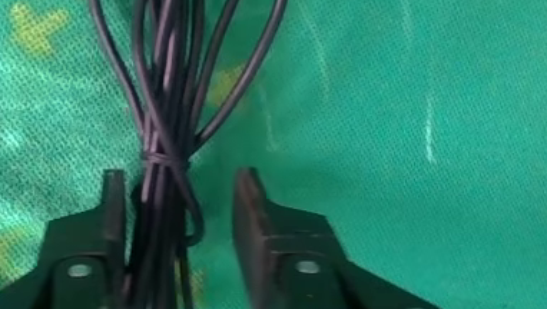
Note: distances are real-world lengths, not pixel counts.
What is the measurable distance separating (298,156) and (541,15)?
0.303 ft

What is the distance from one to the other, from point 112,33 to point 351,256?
0.100m

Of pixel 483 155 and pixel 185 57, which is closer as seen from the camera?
pixel 185 57

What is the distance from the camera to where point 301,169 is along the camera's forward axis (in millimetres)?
190

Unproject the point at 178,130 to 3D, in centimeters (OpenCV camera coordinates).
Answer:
(-2.3, -0.6, 15.0)

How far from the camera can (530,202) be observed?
0.753 ft

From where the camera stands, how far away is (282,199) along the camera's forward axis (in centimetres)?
18.9

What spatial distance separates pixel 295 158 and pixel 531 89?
0.279 feet

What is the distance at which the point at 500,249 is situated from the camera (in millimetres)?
228

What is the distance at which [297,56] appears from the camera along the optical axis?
7.23 inches

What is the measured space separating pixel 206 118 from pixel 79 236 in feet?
0.226

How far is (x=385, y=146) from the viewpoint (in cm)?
20.2

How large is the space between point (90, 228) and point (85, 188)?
4.8 cm

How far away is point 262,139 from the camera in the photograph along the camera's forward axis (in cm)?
18.3

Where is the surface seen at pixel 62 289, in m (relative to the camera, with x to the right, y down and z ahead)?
(-0.034, 0.022, 0.096)

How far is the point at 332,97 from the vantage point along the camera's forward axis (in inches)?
7.52

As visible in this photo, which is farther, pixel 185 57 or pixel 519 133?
pixel 519 133

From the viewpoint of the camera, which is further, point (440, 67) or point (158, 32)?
point (440, 67)

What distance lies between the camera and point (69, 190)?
0.518 feet

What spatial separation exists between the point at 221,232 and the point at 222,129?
30 millimetres

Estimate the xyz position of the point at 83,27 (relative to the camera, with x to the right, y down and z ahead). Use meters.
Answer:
(-0.048, -0.032, 0.154)
